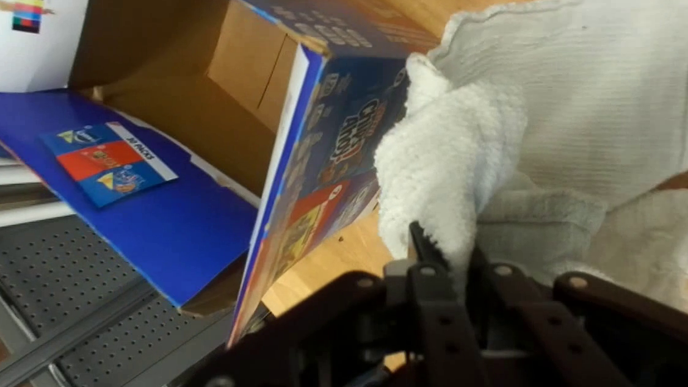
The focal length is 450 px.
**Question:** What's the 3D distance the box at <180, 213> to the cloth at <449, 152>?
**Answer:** 0.183 m

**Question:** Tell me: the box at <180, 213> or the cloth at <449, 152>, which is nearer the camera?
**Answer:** the cloth

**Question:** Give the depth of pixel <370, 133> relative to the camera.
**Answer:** 0.262 m

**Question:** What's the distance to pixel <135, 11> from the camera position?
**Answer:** 0.364 m

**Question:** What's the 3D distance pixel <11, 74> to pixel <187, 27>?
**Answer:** 0.153 m

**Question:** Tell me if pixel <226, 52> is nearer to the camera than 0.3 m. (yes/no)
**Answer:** no

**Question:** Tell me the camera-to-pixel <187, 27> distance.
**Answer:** 0.425 m

